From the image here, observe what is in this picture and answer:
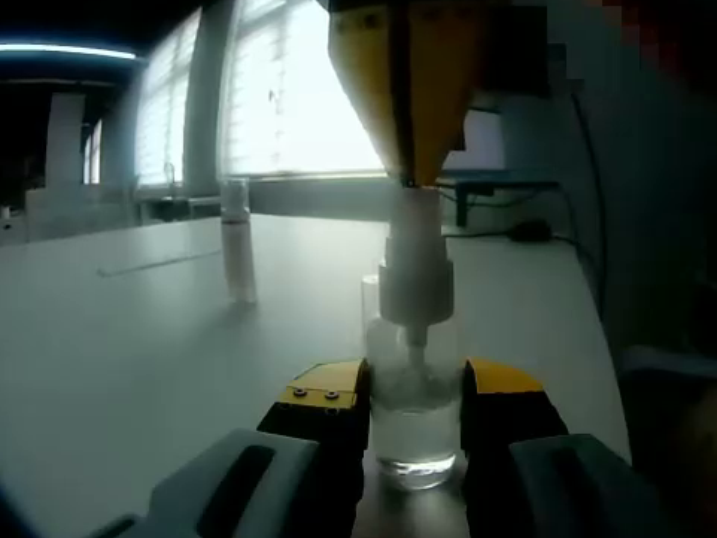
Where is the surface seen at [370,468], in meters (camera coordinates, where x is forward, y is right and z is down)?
(0.112, 0.002, 0.083)

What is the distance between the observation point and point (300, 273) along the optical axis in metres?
0.417

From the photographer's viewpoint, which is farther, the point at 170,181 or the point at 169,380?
the point at 170,181

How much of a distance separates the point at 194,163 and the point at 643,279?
298.6 centimetres

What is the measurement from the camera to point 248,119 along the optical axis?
6.198 feet

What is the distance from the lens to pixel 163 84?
2.587 meters

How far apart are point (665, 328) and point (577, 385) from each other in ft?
3.994

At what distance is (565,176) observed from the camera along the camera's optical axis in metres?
0.892

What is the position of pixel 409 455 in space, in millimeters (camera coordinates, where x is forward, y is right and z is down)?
(93, 15, 64)

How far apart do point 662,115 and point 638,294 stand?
0.673 m

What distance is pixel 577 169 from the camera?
860mm

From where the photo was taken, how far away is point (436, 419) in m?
0.091

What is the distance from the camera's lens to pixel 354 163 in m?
1.524

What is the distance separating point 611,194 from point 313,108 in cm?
152.5

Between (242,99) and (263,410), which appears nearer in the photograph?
(263,410)

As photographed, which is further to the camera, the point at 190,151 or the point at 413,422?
the point at 190,151

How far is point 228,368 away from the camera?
191mm

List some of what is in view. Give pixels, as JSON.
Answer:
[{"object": "white table", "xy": [111, 356]}, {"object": "clear pump bottle", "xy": [413, 432]}, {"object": "clear cover", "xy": [236, 200]}]
